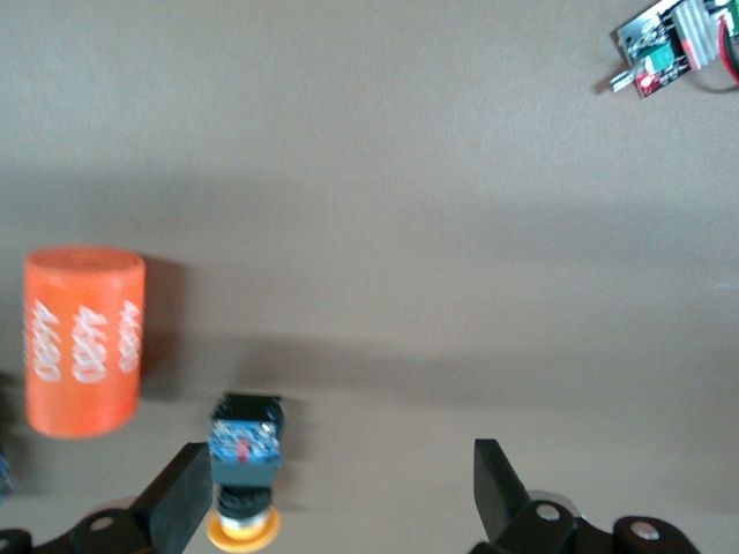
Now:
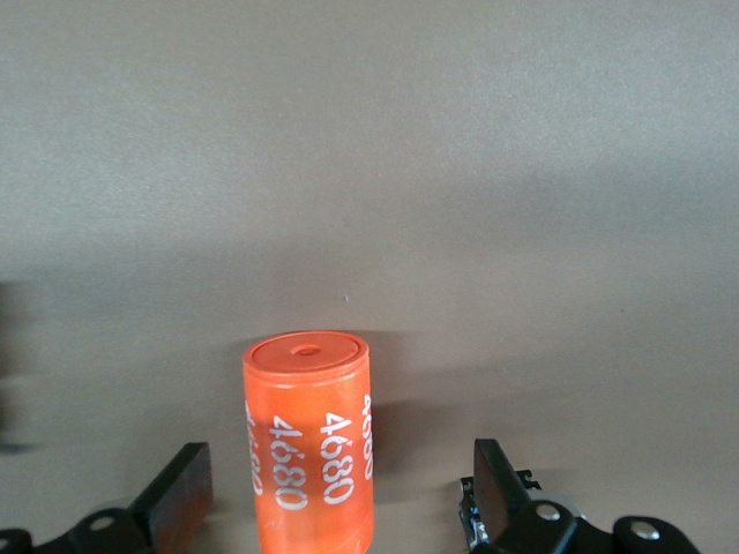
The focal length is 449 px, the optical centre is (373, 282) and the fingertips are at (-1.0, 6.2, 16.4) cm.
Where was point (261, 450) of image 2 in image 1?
[29, 330]
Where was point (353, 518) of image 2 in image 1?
[103, 399]
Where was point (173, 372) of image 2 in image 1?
out of view
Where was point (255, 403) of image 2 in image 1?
[28, 291]
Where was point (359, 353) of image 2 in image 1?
[130, 268]
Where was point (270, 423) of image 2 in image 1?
[35, 307]
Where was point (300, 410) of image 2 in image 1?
[59, 300]
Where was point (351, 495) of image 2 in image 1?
[102, 380]
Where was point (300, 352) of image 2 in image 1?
[77, 258]
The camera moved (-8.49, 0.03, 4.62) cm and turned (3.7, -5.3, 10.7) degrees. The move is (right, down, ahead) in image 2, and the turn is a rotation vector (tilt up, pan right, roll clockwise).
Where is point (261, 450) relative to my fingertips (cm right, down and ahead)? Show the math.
Same point in image 1: (29, 330)
Lens distortion: small
Corrected for the turn = (29, 330) rotated by (-3.7, 5.3, -10.7) degrees = (103, 412)
Parallax in x = 103 - 261 = -158 px
Pixels from centre = 103 - 373 = -270 px
Depth = (focal length × move right - pixels from centre × move ahead) / parallax = (449 × (-8.49) - (-270) × 4.62) / (-158) = (-3812.01 - (-1247.4)) / (-158) = -2564.61 / (-158) = 16.2 cm
Right of the camera = (x - centre x) × depth / focal length = (261 - 373) × 16.2 / 449 = -4.0 cm
Down from the camera = (y - centre y) × depth / focal length = (450 - 282) × 16.2 / 449 = 6.1 cm
Offset = (right, down, depth) - fingertips = (-4.0, 6.1, 16.2) - (-1.0, 6.2, 16.4) = (-3.0, -0.1, -0.2) cm
Between the fingers? maybe
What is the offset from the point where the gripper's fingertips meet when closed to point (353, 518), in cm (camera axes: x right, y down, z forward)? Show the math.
Same point in image 1: (103, 399)
Lens distortion: small
Corrected for the turn = (103, 399) rotated by (-3.7, 5.3, -10.7) degrees = (179, 468)
Parallax in x = 179 - 353 = -174 px
Pixels from centre = 179 - 373 = -194 px
Depth = (focal length × move right - pixels from centre × move ahead) / parallax = (449 × (-8.49) - (-194) × 4.62) / (-174) = (-3812.01 - (-896.28)) / (-174) = -2915.73 / (-174) = 16.8 cm
Right of the camera = (x - centre x) × depth / focal length = (353 - 373) × 16.8 / 449 = -0.7 cm
Down from the camera = (y - centre y) × depth / focal length = (518 - 282) × 16.8 / 449 = 8.8 cm
Offset = (right, down, depth) - fingertips = (-0.7, 8.8, 16.8) - (-1.0, 6.2, 16.4) = (0.3, 2.6, 0.4) cm
Between the fingers? no
